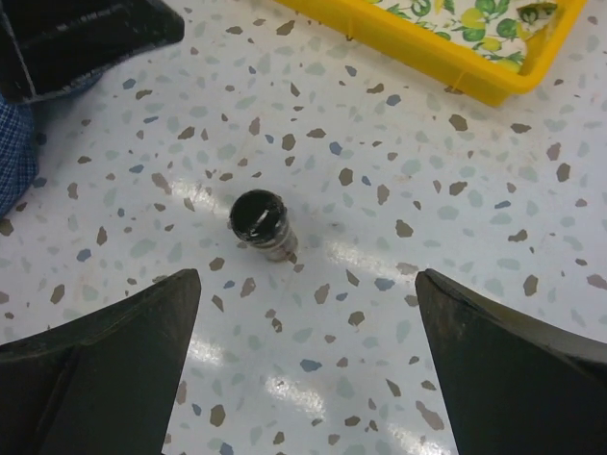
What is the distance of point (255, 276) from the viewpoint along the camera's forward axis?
0.37 meters

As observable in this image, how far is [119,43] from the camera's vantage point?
16.9 cm

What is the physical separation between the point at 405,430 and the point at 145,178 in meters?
0.35

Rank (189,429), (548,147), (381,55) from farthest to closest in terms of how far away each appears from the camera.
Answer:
1. (381,55)
2. (548,147)
3. (189,429)

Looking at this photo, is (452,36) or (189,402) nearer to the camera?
(189,402)

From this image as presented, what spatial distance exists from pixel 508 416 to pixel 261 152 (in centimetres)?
35.1

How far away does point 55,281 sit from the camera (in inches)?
15.19

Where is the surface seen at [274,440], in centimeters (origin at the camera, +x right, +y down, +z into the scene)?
(-2.6, 19.2, 33.7)

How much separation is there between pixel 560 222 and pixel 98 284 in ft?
1.51

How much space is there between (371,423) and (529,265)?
0.21 m

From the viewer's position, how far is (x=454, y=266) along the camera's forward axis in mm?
357

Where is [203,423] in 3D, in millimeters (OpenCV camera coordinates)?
(-92, 181, 345)

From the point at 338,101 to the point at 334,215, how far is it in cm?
12.5

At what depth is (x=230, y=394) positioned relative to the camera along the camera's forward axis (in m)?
0.35

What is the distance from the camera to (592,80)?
38.5 cm

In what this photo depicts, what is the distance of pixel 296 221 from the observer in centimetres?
37.8

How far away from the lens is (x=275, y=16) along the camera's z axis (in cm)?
43.2

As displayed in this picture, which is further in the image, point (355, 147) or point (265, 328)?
point (355, 147)

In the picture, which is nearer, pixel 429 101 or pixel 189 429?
pixel 189 429

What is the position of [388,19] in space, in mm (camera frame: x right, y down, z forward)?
(79, -193, 349)

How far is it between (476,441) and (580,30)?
475 millimetres

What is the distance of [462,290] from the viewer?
0.12 metres

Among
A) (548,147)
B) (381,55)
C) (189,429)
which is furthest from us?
(381,55)
